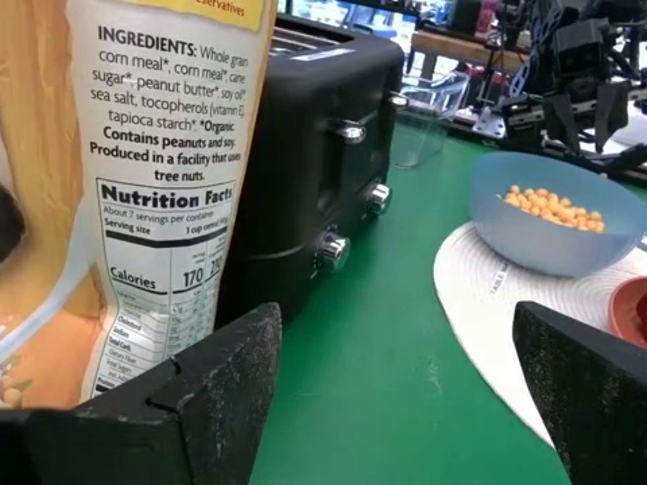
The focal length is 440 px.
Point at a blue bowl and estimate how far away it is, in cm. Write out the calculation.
Pixel: (557, 249)
Edge pixels: (470, 190), (635, 245)
Span in pixels = √((635 − 470)² + (245 − 190)²) = 174 px
Real span ≈ 15.0 cm
Depth = focal length × real span / span in pixels = 440 × 15.0 / 174 = 37.9 cm
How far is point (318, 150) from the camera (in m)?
0.268
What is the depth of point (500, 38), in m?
2.008
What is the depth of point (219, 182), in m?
0.149
